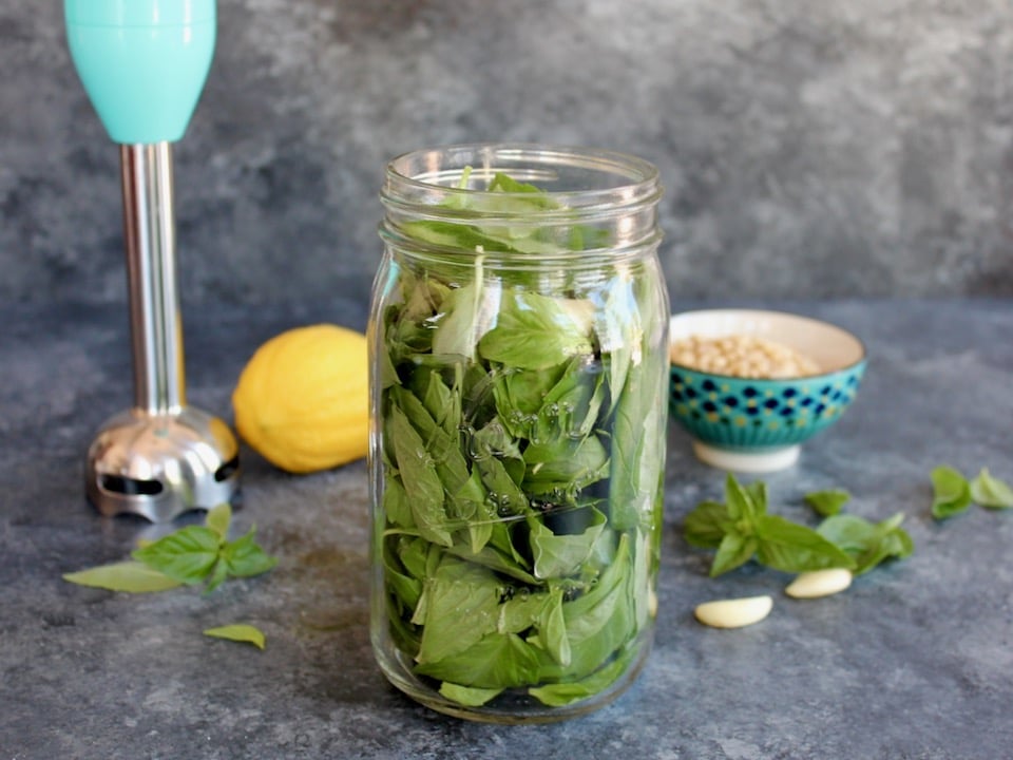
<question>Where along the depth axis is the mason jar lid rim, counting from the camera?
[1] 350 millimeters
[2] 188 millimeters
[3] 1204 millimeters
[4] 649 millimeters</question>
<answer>4</answer>
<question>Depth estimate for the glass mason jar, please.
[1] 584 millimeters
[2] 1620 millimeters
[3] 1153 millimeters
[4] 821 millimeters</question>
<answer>1</answer>
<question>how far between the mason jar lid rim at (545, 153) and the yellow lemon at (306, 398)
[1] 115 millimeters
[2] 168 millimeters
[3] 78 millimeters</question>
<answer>2</answer>
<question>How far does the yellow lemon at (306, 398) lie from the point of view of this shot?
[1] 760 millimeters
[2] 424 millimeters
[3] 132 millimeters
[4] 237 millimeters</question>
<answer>1</answer>
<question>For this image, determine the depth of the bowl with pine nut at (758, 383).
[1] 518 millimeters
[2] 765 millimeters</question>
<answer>2</answer>
